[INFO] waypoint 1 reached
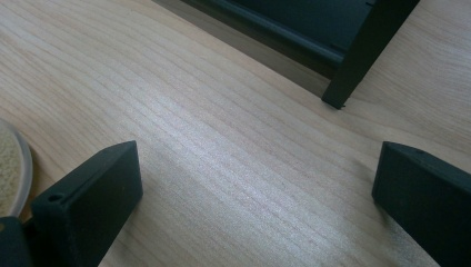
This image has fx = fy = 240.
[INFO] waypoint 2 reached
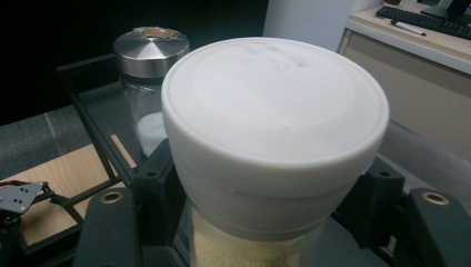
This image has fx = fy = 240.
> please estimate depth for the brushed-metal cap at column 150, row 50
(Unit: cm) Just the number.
17.2
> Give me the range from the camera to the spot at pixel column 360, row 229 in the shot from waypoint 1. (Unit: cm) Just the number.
10.5
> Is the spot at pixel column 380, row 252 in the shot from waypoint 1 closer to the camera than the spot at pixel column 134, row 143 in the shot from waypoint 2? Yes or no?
yes
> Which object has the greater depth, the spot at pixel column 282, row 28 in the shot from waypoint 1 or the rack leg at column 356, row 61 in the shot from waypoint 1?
spot at pixel column 282, row 28 in the shot from waypoint 1
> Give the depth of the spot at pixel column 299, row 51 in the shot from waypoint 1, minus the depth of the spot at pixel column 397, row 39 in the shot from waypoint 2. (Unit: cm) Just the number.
-93.2
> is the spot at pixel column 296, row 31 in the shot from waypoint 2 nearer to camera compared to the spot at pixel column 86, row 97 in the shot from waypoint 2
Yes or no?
no
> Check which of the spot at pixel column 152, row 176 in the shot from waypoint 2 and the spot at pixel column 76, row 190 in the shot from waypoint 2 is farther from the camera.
spot at pixel column 76, row 190 in the shot from waypoint 2
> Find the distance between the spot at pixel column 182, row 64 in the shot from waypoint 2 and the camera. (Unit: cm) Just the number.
7.3
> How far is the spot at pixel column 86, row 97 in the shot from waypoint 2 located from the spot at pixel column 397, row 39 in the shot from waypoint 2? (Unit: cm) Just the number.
124.9
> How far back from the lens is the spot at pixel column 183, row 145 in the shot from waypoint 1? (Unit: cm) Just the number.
12.5
